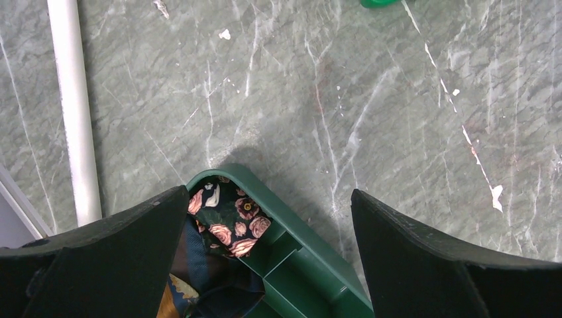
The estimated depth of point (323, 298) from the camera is 0.352 m.
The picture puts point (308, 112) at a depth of 0.323 m.
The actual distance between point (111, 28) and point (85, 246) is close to 0.328 m.
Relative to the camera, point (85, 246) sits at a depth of 0.072 m.
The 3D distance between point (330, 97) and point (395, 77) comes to 0.074 m.
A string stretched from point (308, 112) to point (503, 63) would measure 0.213 m.
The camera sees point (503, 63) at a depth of 0.302 m.
